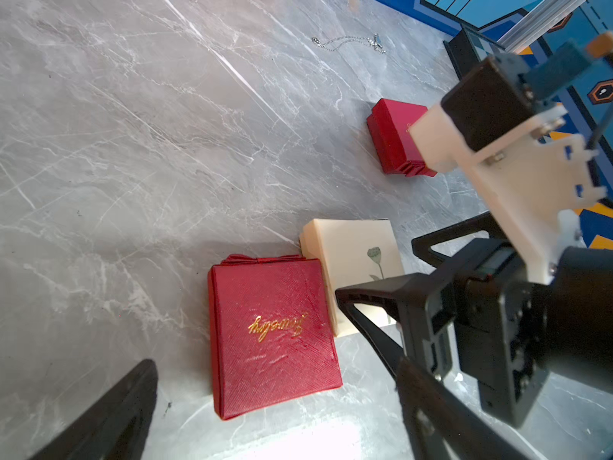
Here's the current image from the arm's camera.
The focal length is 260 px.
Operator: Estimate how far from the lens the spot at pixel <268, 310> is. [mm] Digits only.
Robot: 176
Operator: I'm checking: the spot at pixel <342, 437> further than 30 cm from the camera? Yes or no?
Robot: No.
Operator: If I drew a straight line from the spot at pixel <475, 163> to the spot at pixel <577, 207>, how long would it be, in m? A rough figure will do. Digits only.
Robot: 0.04
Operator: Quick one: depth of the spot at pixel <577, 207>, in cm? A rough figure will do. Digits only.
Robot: 13
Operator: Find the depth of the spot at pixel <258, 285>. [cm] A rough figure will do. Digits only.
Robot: 18
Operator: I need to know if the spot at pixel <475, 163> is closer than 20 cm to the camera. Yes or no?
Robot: Yes.
